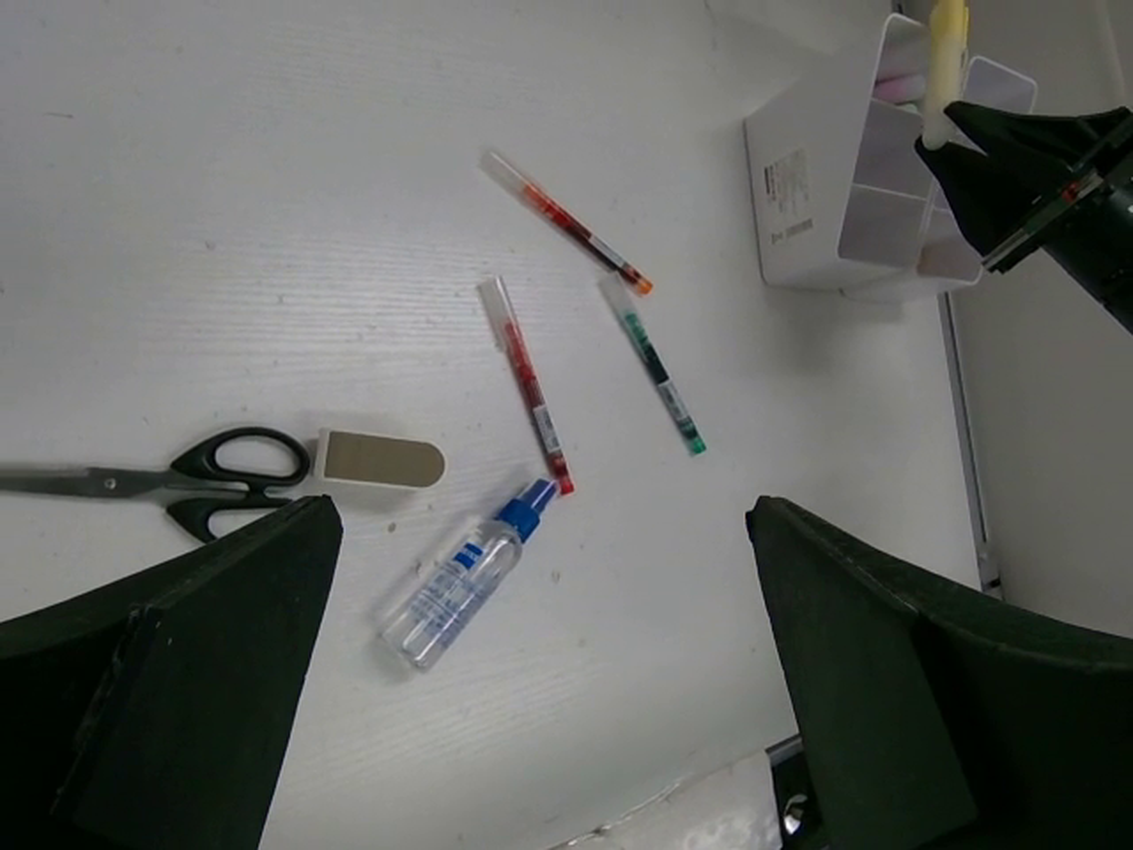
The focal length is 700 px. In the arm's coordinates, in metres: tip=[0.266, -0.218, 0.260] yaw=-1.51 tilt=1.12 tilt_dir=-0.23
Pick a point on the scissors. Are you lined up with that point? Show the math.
Scissors: at (195, 473)
Going straight down, the gripper lands at: (317, 530)
Offset right in the image: about -0.059 m
Offset up in the image: about 0.027 m
Image right, in the arm's axes = (cos(yaw), sin(yaw)) = (cos(-1.51), sin(-1.51)) = (0.061, -0.998)
Image up, in the arm's axes = (-sin(yaw), cos(yaw)) = (0.998, 0.061)
Move = offset right * image right + offset up * image up = -0.059 * (0.061, -0.998) + 0.027 * (0.998, 0.061) = (0.023, 0.061) m
Goal = tip + move = (0.266, -0.218) + (0.023, 0.061) = (0.289, -0.157) m
Length of the move = sqrt(0.023^2 + 0.061^2) = 0.065 m
Lined up (within 0.02 m)? 0.065 >= 0.02, so no
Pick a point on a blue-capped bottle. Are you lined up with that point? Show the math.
Blue-capped bottle: at (431, 620)
Going straight down, the gripper lands at: (317, 530)
Offset right in the image: about 0.053 m
Offset up in the image: about -0.046 m
Image right, in the arm's axes = (cos(yaw), sin(yaw)) = (cos(-1.51), sin(-1.51)) = (0.061, -0.998)
Image up, in the arm's axes = (-sin(yaw), cos(yaw)) = (0.998, 0.061)
Move = offset right * image right + offset up * image up = 0.053 * (0.061, -0.998) + (-0.046) * (0.998, 0.061) = (-0.043, -0.056) m
Goal = tip + move = (0.266, -0.218) + (-0.043, -0.056) = (0.223, -0.274) m
Length of the move = sqrt((-0.043)^2 + (-0.056)^2) = 0.071 m
Lined up (within 0.02 m)? 0.071 >= 0.02, so no
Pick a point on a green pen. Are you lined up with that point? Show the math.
Green pen: at (611, 284)
Going straight down, the gripper lands at: (317, 530)
Offset right in the image: about 0.183 m
Offset up in the image: about 0.167 m
Image right, in the arm's axes = (cos(yaw), sin(yaw)) = (cos(-1.51), sin(-1.51)) = (0.061, -0.998)
Image up, in the arm's axes = (-sin(yaw), cos(yaw)) = (0.998, 0.061)
Move = offset right * image right + offset up * image up = 0.183 * (0.061, -0.998) + 0.167 * (0.998, 0.061) = (0.178, -0.172) m
Goal = tip + move = (0.266, -0.218) + (0.178, -0.172) = (0.444, -0.390) m
Length of the move = sqrt(0.178^2 + (-0.172)^2) = 0.248 m
Lined up (within 0.02 m)? 0.248 >= 0.02, so no
